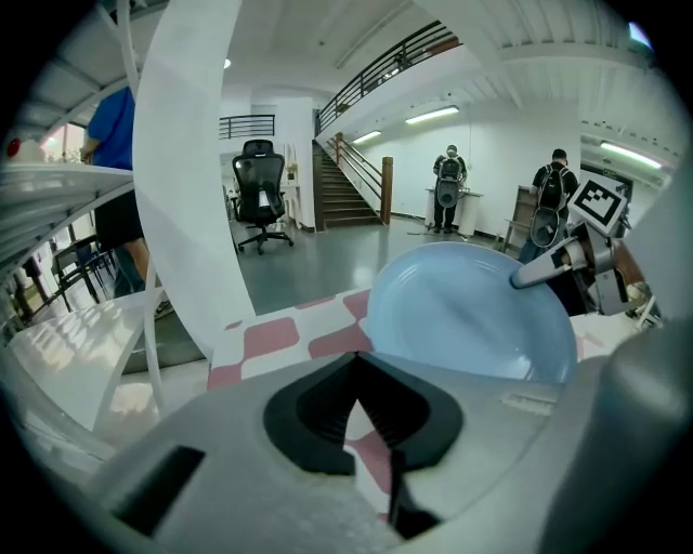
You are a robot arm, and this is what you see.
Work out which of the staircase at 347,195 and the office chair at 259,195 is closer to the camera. The office chair, by the look of it.
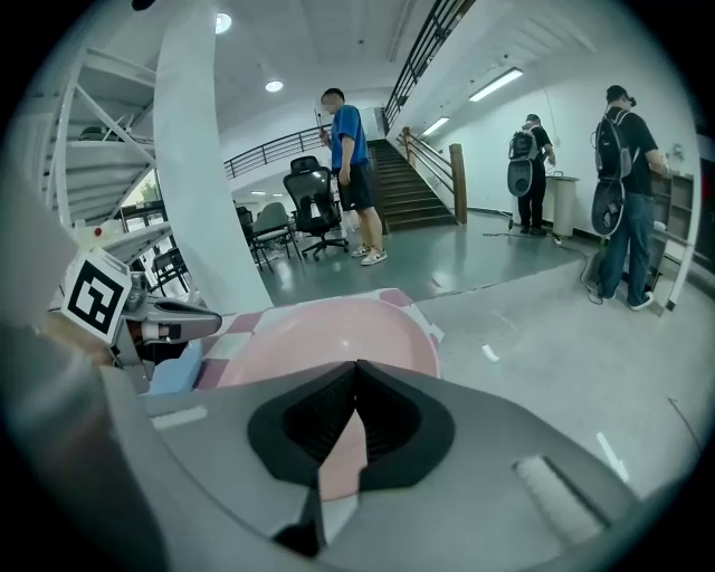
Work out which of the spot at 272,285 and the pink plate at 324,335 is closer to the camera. The pink plate at 324,335, by the look of it.
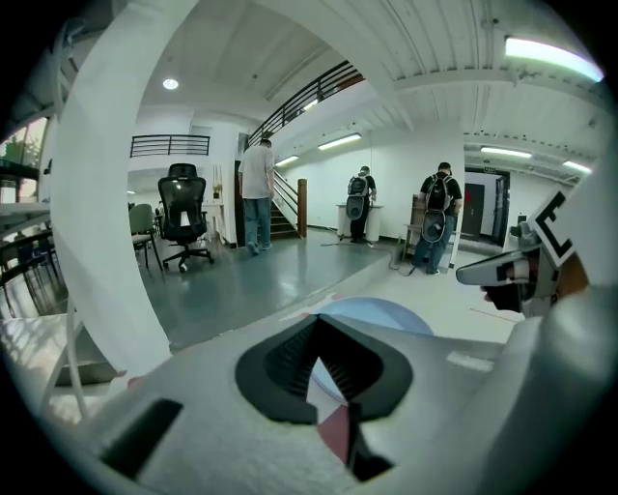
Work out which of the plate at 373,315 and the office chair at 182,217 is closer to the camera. The plate, by the look of it.
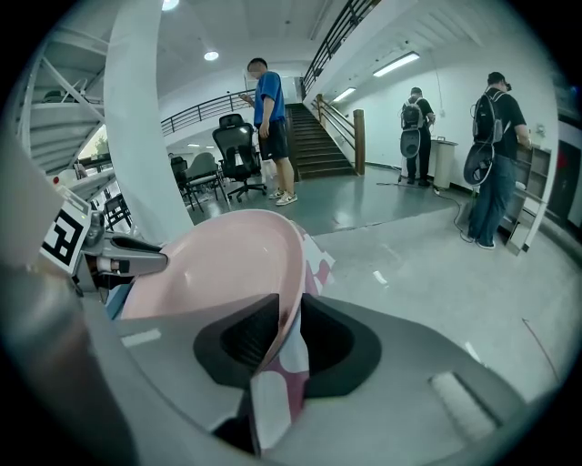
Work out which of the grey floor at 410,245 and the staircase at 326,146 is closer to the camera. The grey floor, by the look of it.
